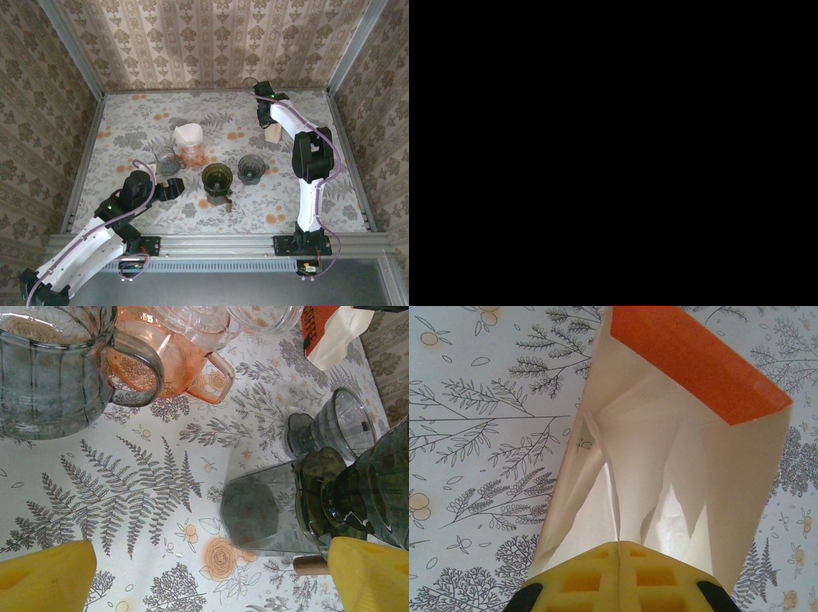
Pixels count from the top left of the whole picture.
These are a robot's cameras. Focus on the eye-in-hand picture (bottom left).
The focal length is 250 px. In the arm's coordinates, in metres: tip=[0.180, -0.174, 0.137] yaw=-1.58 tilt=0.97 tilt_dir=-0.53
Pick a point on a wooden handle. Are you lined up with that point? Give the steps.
Wooden handle: at (311, 564)
Going straight down, the gripper lands at: (114, 550)
Error right in the image: about 0.199 m
Error up in the image: about -0.017 m
Image right, in the arm's axes = (cos(yaw), sin(yaw)) = (cos(-1.58), sin(-1.58)) = (-0.009, -1.000)
Image up, in the arm's axes = (-sin(yaw), cos(yaw)) = (1.000, -0.009)
Move = error right * image right + error up * image up = 0.199 * (-0.009, -1.000) + (-0.017) * (1.000, -0.009) = (-0.019, -0.199) m
Goal = tip + move = (0.180, -0.174) + (-0.019, -0.199) = (0.161, -0.373) m
Distance to move = sqrt((-0.019)^2 + (-0.199)^2) = 0.200 m
Lined up (within 0.02 m)? 0.200 >= 0.02, so no
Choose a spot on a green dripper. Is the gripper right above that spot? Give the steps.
Green dripper: at (363, 491)
Going straight down, the gripper lands at: (114, 550)
Error right in the image: about 0.114 m
Error up in the image: about 0.034 m
Image right, in the arm's axes = (cos(yaw), sin(yaw)) = (cos(-1.58), sin(-1.58)) = (-0.009, -1.000)
Image up, in the arm's axes = (-sin(yaw), cos(yaw)) = (1.000, -0.009)
Move = error right * image right + error up * image up = 0.114 * (-0.009, -1.000) + 0.034 * (1.000, -0.009) = (0.033, -0.114) m
Goal = tip + move = (0.180, -0.174) + (0.033, -0.114) = (0.213, -0.288) m
Distance to move = sqrt(0.033^2 + (-0.114)^2) = 0.119 m
Lined up (within 0.02 m)? 0.119 >= 0.02, so no
